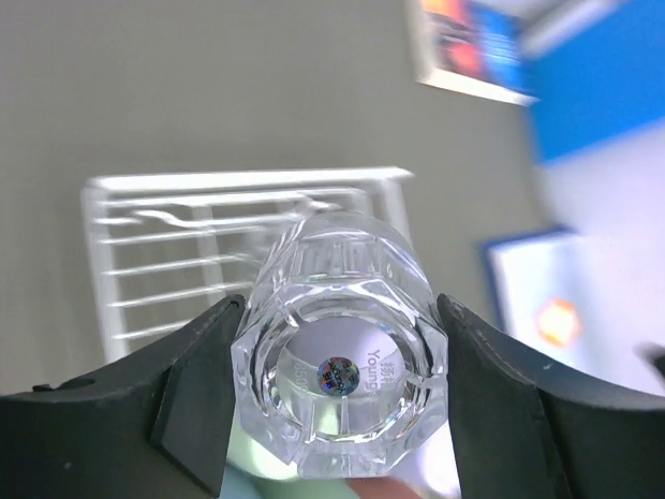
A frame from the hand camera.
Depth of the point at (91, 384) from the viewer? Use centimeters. 7.3cm.
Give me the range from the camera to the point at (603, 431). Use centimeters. 4.9cm.
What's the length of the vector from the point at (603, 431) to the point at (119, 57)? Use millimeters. 486mm.
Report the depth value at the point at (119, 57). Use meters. 0.413m.
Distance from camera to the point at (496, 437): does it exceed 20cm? No.
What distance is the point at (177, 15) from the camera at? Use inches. 17.6in.
